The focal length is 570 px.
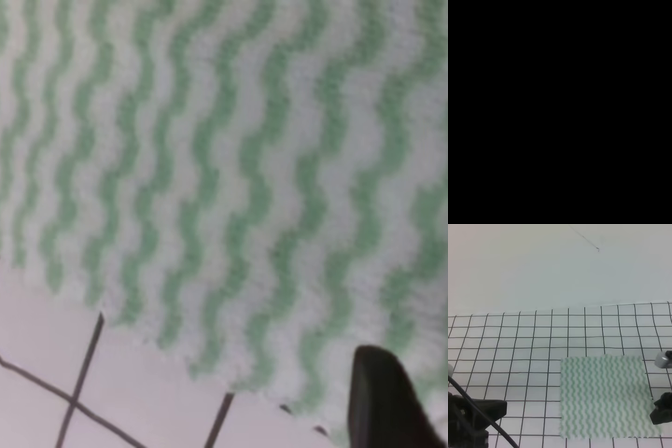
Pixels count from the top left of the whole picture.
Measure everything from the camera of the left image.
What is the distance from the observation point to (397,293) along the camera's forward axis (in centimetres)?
12.9

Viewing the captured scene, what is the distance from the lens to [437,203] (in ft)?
0.406

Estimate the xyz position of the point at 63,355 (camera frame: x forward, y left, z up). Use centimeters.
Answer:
(17.8, 5.1, -4.2)

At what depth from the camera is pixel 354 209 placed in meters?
0.131

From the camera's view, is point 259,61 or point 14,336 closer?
point 259,61

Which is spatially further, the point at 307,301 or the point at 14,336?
the point at 14,336

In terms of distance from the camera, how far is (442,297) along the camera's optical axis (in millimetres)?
126

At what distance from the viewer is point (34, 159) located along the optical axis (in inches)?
6.72

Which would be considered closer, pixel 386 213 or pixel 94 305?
pixel 386 213

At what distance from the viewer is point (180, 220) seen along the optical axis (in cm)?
15.0

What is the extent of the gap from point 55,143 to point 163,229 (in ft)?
0.142

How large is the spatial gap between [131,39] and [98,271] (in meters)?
0.066

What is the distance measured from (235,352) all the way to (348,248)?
4.2 centimetres

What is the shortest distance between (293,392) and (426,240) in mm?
51

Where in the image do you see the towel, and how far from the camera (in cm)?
(202, 168), 14.6 cm

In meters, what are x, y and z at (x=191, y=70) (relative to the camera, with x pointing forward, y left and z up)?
(0.145, 0.008, 0.039)

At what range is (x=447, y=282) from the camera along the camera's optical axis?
4.94 inches

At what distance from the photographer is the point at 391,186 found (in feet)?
0.417
